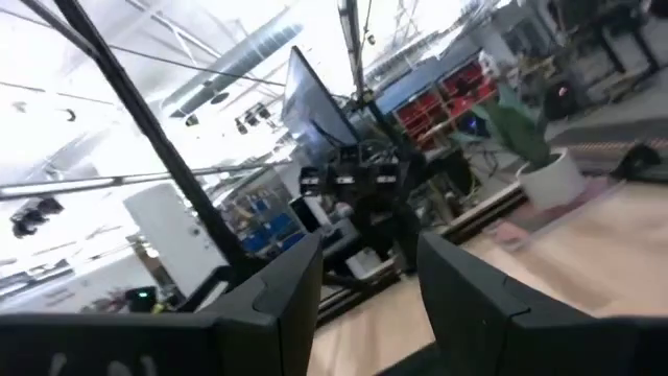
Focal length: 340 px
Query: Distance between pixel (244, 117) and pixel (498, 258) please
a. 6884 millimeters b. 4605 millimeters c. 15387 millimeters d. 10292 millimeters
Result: b.
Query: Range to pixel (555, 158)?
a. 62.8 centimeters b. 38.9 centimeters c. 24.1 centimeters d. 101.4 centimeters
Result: a.
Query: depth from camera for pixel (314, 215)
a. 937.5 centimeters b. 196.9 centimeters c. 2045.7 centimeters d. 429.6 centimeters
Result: b.
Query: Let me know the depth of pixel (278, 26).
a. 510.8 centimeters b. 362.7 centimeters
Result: b.
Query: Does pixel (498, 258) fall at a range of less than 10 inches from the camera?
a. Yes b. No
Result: b.
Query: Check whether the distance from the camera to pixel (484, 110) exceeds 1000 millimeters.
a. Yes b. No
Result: b.
